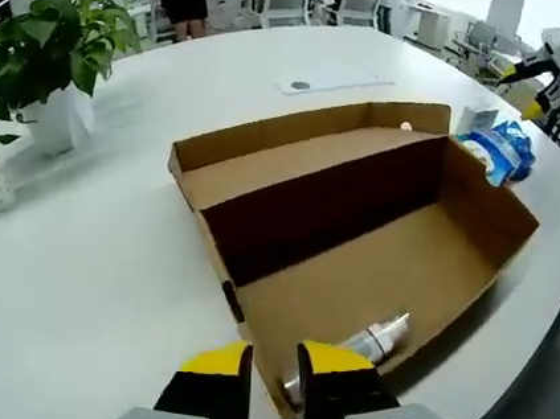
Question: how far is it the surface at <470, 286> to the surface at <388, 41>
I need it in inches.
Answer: 40 in

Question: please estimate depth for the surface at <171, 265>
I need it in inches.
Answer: About 11 in.

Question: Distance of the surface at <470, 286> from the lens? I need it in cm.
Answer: The camera is 25 cm from the surface at <470, 286>.

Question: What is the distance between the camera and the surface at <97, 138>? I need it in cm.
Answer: 44 cm or so.

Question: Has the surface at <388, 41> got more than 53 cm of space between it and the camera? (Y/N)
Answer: Y

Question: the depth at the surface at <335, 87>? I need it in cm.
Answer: 54 cm.

